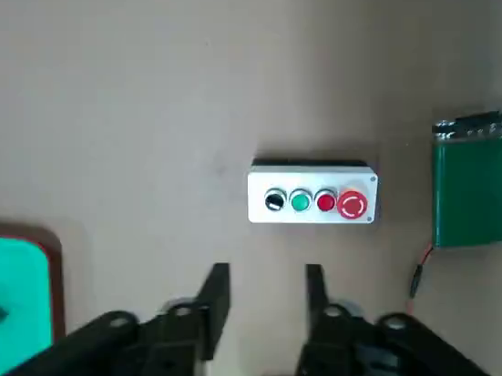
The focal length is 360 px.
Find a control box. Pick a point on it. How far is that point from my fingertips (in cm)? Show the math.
Where the fingertips would meet: pixel (268, 281), depth ≈ 15.6 cm
Control box: pixel (312, 193), depth ≈ 46.4 cm
Ahead = object depth − fingertip depth = 46.4 − 15.6 = 30.8 cm
Right of the fingertips ≈ 4.1 cm
Down from the fingertips ≈ -1.6 cm
Total distance = √(ahead² + right² + down²) = √(30.8² + 4.1² + (-1.6)²) = 31.1 cm
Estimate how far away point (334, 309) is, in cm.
10.6
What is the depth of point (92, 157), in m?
0.515
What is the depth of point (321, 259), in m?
0.572
